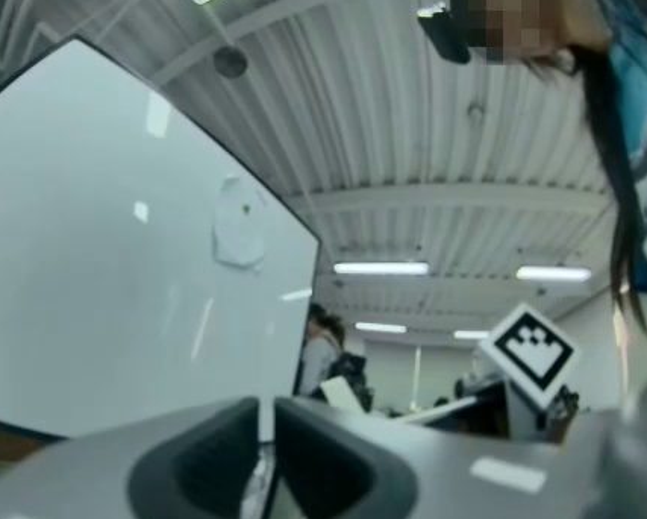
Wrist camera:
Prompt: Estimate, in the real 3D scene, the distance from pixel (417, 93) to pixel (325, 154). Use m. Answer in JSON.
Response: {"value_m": 0.931}

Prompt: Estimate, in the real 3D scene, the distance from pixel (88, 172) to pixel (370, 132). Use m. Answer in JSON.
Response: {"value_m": 1.980}

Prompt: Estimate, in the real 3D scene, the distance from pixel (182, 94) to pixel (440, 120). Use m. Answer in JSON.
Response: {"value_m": 2.083}

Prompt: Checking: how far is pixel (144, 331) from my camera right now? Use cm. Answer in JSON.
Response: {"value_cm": 38.2}

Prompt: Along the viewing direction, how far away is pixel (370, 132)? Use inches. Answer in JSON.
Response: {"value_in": 73.3}

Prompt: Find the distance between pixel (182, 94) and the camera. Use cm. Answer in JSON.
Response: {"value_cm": 149.4}

